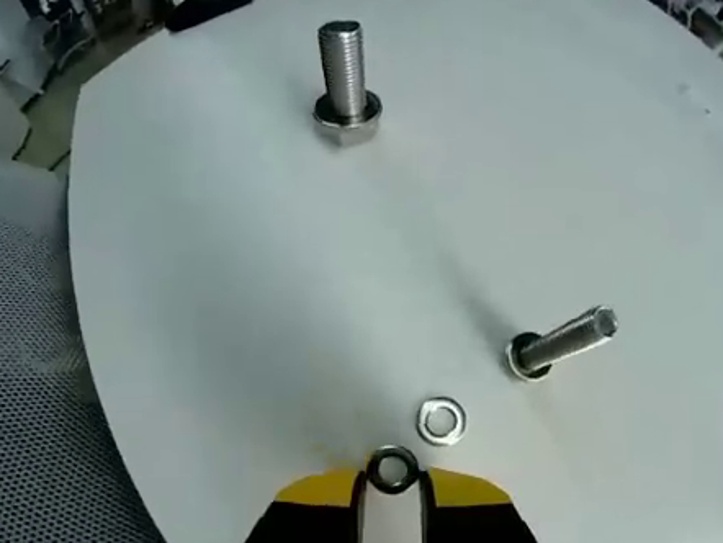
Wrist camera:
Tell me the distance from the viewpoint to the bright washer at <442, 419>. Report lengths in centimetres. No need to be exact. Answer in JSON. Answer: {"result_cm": 12}
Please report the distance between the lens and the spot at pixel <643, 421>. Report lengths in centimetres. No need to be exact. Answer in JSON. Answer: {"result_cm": 11}
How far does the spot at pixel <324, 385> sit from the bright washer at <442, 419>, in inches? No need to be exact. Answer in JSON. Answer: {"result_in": 2}
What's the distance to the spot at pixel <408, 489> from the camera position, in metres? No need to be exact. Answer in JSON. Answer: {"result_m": 0.11}
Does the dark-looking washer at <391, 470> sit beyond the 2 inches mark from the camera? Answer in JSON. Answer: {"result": true}
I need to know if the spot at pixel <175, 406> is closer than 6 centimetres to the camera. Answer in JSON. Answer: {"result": false}
